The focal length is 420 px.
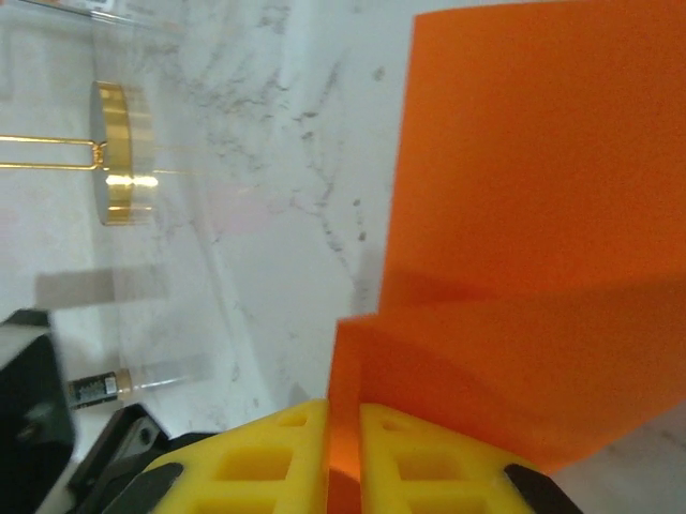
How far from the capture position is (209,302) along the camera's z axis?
24.5 centimetres

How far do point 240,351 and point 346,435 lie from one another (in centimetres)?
12.9

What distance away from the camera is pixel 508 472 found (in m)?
0.061

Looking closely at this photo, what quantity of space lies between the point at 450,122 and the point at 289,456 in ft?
0.237

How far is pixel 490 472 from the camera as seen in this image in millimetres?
61

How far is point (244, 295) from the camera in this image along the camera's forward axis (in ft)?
0.659

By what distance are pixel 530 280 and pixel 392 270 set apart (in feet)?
0.123

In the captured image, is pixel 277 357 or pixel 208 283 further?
pixel 208 283

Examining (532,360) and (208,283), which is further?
(208,283)

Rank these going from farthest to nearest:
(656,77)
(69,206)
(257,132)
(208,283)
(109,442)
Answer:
(69,206), (208,283), (257,132), (109,442), (656,77)

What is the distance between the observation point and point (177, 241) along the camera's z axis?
294 millimetres

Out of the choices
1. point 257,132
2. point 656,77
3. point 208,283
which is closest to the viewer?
point 656,77

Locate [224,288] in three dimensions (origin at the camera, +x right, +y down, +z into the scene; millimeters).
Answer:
(-62, 15, 222)

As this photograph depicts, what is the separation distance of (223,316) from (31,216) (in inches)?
21.23

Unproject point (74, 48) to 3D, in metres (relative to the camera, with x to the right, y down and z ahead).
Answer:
(-0.404, -0.319, 0.629)

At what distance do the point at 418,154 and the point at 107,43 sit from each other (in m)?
0.531

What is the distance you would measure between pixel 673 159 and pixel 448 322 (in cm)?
4.2

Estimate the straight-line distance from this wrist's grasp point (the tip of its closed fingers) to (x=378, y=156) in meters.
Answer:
0.069

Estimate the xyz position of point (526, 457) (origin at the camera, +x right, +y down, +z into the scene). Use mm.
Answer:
(35, 38, 81)

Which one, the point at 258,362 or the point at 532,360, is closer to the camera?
the point at 532,360

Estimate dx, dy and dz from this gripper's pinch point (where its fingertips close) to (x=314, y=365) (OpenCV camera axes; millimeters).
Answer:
(-11, 2, 59)

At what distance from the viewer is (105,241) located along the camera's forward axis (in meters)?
0.651

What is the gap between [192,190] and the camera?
0.255 m

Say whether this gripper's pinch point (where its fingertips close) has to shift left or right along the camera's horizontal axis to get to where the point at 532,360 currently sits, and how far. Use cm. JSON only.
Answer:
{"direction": "right", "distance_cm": 3.4}

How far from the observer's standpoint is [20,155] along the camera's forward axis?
22.76 inches

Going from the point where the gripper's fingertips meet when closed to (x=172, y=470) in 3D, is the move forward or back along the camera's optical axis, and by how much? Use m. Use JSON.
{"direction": "back", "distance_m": 0.031}

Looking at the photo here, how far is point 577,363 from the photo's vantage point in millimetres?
72
